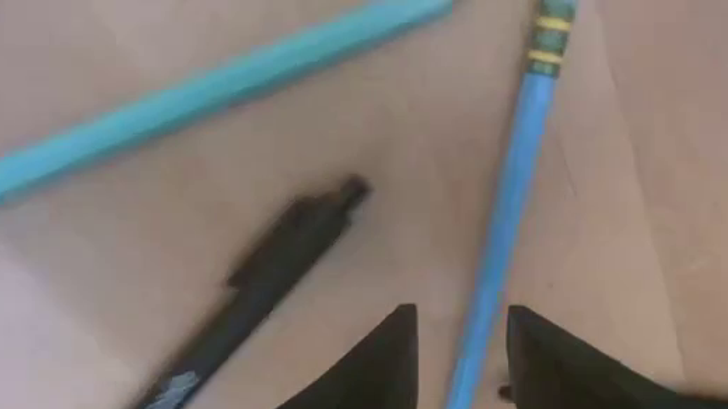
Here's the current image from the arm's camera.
how much left or right till im lined up with the light blue pencil at x=507, y=223
Right: 1.1cm.
How far past the fingertips, in the pointing direction, is the light blue pencil at x=507, y=223?
2.3cm.
Tell me the along-axis distance from the gripper's tips to the black pen at x=255, y=303.
0.6cm.
